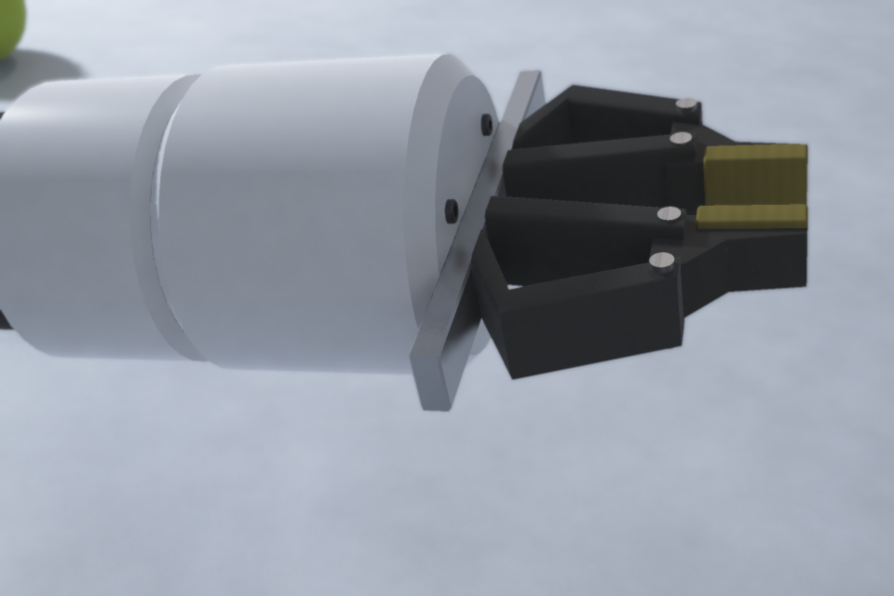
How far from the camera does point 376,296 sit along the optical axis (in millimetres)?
228

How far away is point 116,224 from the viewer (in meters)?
0.241

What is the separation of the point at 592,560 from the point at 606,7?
1.833ft

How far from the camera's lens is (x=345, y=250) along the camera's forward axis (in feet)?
0.740

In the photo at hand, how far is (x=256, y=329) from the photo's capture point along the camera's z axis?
0.241m

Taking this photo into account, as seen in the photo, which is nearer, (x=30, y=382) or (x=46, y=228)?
(x=46, y=228)

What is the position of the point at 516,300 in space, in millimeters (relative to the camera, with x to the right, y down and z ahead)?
(13, 0, 213)

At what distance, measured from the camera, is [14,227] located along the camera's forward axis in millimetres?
248

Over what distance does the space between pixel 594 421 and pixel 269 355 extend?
0.773 feet

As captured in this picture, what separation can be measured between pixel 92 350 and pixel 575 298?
0.119m

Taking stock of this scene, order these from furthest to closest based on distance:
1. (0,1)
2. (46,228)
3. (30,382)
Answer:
(0,1) → (30,382) → (46,228)

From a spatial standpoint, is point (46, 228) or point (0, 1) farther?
point (0, 1)

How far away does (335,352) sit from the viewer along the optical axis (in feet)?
0.794

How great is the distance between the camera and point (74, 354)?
10.68 inches

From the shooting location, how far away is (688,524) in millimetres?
413

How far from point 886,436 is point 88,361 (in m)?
0.325

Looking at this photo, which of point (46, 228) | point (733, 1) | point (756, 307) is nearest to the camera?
point (46, 228)

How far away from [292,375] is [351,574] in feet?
0.373

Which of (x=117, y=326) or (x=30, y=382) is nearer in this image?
(x=117, y=326)

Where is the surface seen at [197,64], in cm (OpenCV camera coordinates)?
(-16.2, -15.2, 75.6)

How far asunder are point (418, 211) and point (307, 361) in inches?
1.85

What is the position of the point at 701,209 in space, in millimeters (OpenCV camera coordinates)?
(50, -17, 227)

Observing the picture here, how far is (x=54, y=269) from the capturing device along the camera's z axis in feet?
0.814
